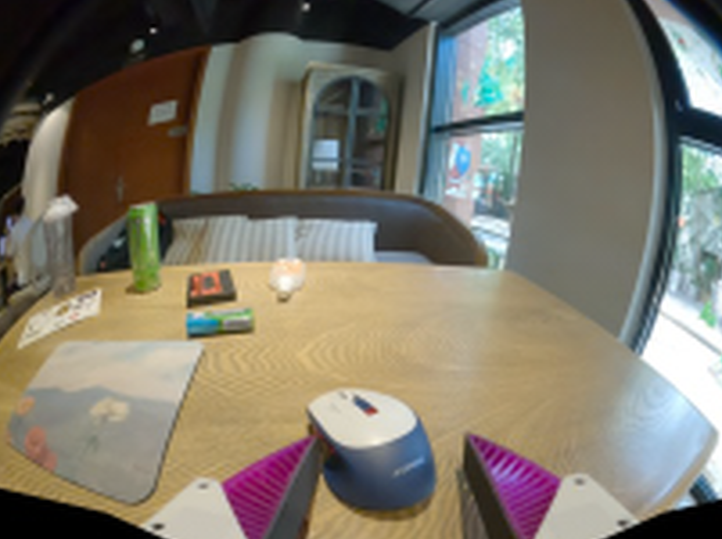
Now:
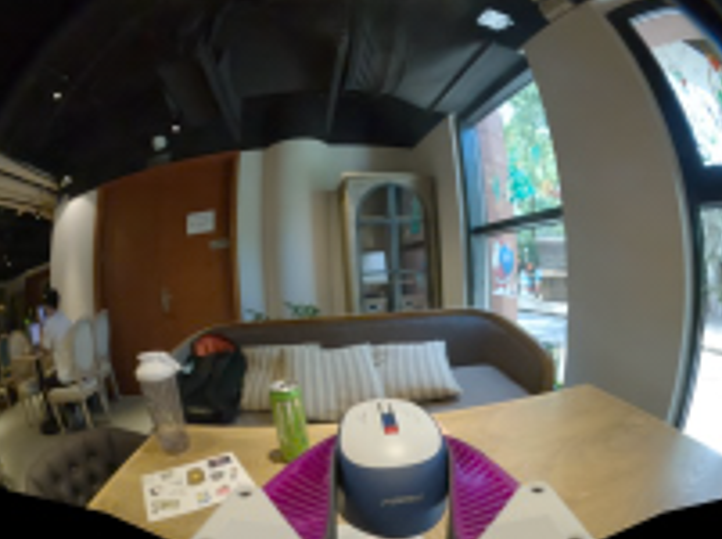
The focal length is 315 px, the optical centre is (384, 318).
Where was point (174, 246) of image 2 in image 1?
[134, 135]
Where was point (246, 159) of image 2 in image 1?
[216, 53]
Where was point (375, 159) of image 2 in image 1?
[347, 56]
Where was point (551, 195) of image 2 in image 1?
[517, 101]
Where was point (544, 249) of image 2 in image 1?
[502, 154]
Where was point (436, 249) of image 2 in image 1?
[394, 144]
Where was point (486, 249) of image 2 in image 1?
[444, 148]
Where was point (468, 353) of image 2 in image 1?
[399, 239]
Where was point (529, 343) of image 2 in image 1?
[463, 232]
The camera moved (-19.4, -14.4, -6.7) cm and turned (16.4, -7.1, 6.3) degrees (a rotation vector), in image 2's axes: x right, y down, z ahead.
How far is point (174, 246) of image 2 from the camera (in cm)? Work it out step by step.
Same point in image 1: (134, 135)
Lens distortion: too large to triangulate
Depth ≈ 268.3 cm
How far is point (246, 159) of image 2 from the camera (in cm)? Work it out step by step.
Same point in image 1: (216, 53)
Lens distortion: too large to triangulate
Depth ≈ 275.7 cm
